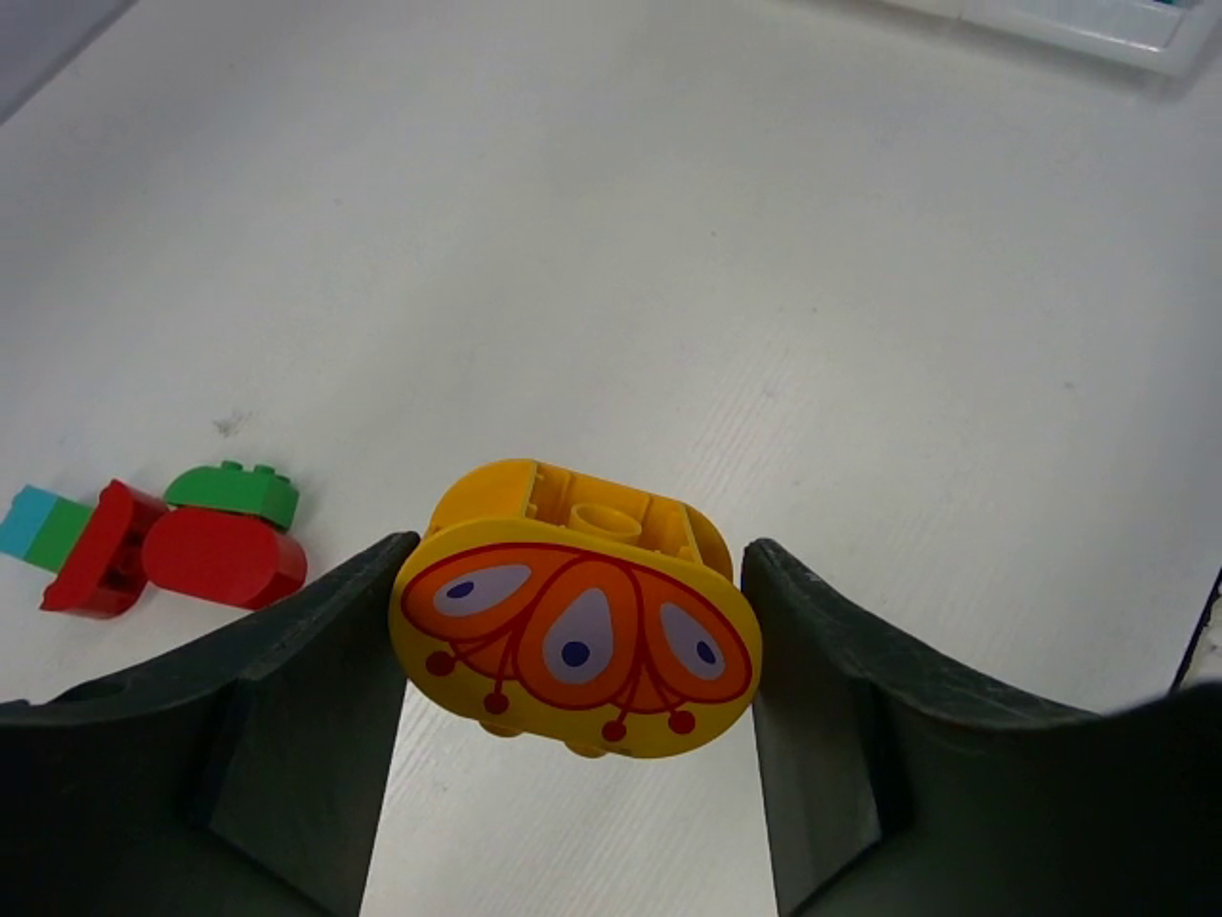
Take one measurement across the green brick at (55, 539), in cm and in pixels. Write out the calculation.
Physical size: about 3.0 cm
Edge pixels: (40, 566), (76, 505)
Size in pixels = sqrt((76 - 40)^2 + (566 - 505)^2) = 71 px
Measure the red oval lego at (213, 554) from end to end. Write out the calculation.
Physical size: about 6.9 cm
Edge pixels: (146, 539), (305, 575)
Size in pixels = sqrt((305 - 146)^2 + (575 - 539)^2) = 163 px
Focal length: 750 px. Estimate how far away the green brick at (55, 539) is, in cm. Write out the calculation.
Distance = focal length * physical size / size in pixels = 750 * 3.0 / 71 = 31.7 cm
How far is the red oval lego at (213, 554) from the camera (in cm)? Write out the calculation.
Distance = focal length * physical size / size in pixels = 750 * 6.9 / 163 = 31.7 cm
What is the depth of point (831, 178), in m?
0.41
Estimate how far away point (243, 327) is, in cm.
39.7
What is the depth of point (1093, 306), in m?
0.38
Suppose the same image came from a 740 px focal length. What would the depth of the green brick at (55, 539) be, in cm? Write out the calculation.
Distance = focal length * physical size / size in pixels = 740 * 3.0 / 71 = 31.3 cm
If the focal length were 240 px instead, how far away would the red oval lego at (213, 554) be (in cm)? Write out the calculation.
Distance = focal length * physical size / size in pixels = 240 * 6.9 / 163 = 10.2 cm
